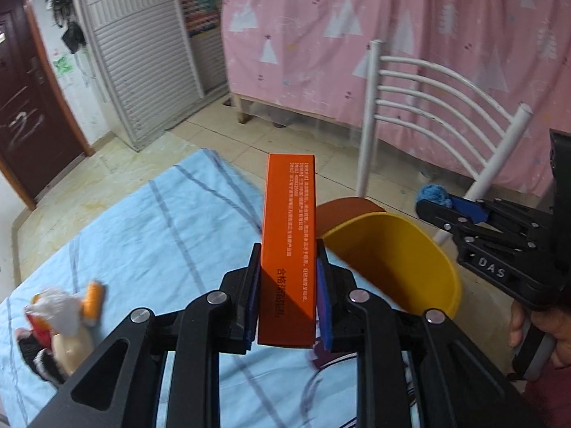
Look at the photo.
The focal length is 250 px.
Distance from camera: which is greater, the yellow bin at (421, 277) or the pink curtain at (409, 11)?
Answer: the pink curtain
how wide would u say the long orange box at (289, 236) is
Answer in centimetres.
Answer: 2.3 cm
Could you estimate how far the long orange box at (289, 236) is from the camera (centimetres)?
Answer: 10.7 cm
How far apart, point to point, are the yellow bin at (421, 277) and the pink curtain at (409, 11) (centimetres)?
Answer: 104.7 cm
